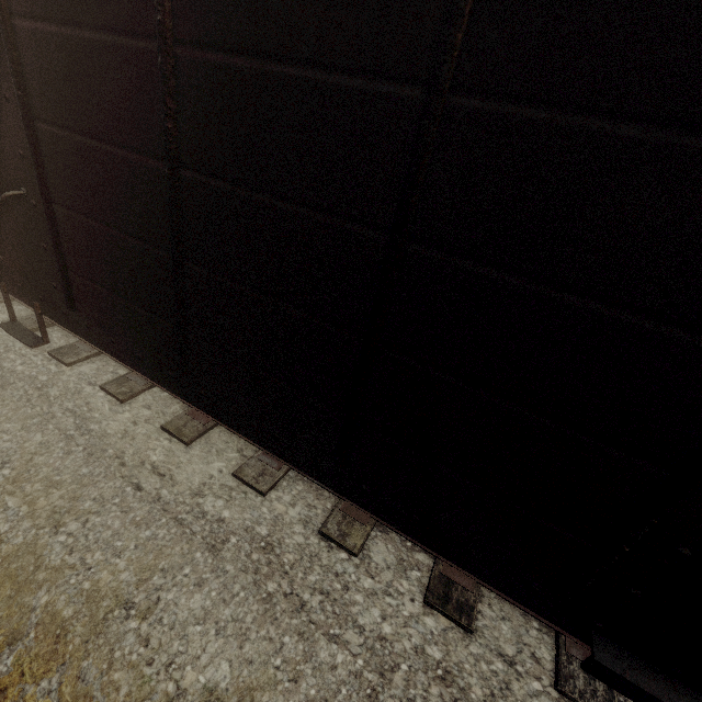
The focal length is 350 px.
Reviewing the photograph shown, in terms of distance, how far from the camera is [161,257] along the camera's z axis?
2221mm

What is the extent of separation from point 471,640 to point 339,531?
1.30 m

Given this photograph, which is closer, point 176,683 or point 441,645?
point 176,683

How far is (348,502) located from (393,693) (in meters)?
1.39

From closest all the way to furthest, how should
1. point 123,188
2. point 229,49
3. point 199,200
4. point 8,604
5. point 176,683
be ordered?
1. point 229,49
2. point 199,200
3. point 123,188
4. point 176,683
5. point 8,604

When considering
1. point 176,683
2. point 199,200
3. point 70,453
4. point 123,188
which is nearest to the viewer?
point 199,200

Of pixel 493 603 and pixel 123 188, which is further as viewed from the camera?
pixel 493 603

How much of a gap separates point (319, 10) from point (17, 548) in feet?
13.5

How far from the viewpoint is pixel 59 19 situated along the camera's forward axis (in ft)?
6.12

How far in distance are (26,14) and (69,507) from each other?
3.54 m

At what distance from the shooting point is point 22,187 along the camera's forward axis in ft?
8.70

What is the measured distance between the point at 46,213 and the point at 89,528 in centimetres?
257

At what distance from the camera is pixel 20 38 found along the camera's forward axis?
2059 mm

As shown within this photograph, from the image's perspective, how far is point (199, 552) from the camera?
9.95ft

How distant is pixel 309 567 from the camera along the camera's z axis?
2.99 meters

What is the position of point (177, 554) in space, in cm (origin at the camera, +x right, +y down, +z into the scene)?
(-148, 173, 298)

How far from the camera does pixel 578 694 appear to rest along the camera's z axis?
8.32 ft

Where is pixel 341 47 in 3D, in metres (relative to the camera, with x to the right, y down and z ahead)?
(-0.03, -1.12, 1.30)

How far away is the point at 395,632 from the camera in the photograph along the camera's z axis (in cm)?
272

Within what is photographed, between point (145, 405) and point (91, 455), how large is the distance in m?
0.72

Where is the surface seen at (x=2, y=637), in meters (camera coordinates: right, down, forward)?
(-2.48, 2.04, 2.50)

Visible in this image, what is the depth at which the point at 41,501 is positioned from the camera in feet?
10.2

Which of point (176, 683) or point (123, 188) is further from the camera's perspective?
point (176, 683)
